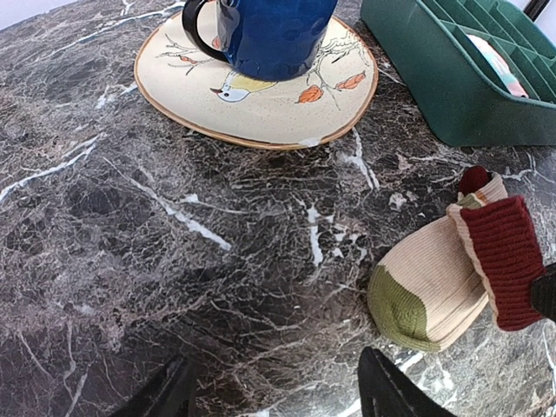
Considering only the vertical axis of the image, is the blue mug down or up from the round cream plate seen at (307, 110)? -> Up
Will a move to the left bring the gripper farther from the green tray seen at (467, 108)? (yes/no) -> Yes
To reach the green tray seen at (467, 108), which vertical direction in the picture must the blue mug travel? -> Down
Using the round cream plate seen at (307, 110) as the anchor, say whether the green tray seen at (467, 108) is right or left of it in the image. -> Right
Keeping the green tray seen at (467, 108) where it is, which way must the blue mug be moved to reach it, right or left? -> Right
